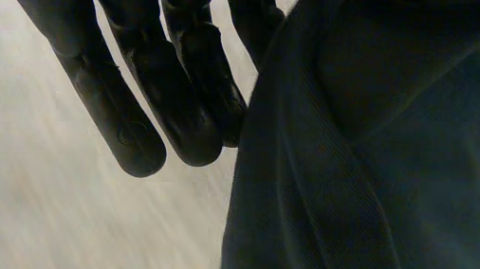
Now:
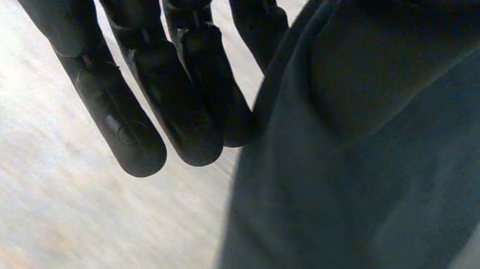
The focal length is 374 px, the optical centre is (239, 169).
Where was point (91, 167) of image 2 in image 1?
[74, 129]
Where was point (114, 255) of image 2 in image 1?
[73, 213]
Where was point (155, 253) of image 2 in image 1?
[111, 221]
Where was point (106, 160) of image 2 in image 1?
[90, 127]
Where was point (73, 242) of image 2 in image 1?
[39, 192]
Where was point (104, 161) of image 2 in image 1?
[88, 127]
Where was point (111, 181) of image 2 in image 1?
[89, 147]
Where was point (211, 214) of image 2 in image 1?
[169, 201]
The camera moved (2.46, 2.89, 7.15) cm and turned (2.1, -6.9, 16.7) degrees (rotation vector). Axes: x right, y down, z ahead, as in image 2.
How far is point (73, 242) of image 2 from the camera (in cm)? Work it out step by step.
In image 1: (39, 192)
Lens distortion: small
Without the rotation = (39, 192) rotated by (-2.1, 6.9, -16.7) degrees = (108, 252)
Disparity in x = 108 - 73 = 35 px
Pixels from centre = 108 - 239 = -131 px
Depth = (focal length × move right - pixels from centre × move ahead) / disparity = (374 × 2.46 - (-131) × 7.15) / 35 = (920.04 - (-936.65)) / 35 = 1856.69 / 35 = 53.0 cm
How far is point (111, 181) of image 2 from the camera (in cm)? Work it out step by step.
In image 1: (89, 147)
Lens distortion: small
Without the rotation = (89, 147) rotated by (-2.1, 6.9, -16.7) degrees = (140, 197)
Disparity in x = 140 - 111 = 29 px
Pixels from centre = 140 - 239 = -99 px
Depth = (focal length × move right - pixels from centre × move ahead) / disparity = (374 × 2.46 - (-99) × 7.15) / 29 = (920.04 - (-707.85)) / 29 = 1627.89 / 29 = 56.1 cm
